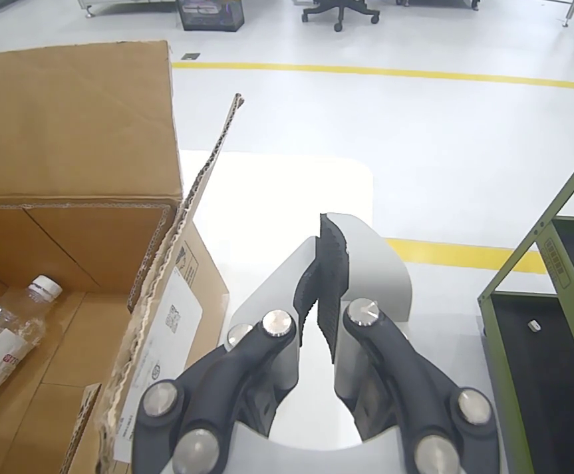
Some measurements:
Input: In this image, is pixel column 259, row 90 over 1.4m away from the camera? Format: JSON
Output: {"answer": true}
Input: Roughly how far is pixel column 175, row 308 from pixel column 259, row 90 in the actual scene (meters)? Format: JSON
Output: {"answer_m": 1.99}
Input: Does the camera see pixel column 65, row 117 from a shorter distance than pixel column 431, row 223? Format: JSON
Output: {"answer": true}
